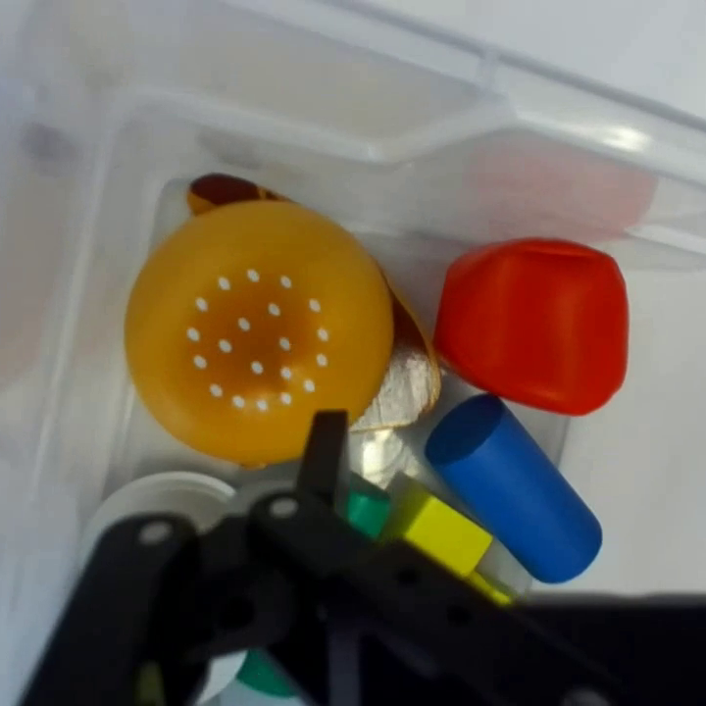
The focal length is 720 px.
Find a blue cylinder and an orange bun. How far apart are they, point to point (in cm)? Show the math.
Blue cylinder: pixel (512, 489), depth: about 21.8 cm
Orange bun: pixel (252, 332), depth: about 17.8 cm
Gap in the image plane: about 8.4 cm
Depth gap = 21.8 - 17.8 = 4.0 cm
Distance = sqrt(gap in the image plane^2 + depth gap^2) = sqrt(8.4^2 + 4.0^2) = 9.3 cm
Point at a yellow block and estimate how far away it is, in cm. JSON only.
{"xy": [443, 535], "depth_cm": 22.3}
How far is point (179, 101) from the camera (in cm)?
13.8
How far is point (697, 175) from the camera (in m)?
0.12
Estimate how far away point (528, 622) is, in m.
0.08
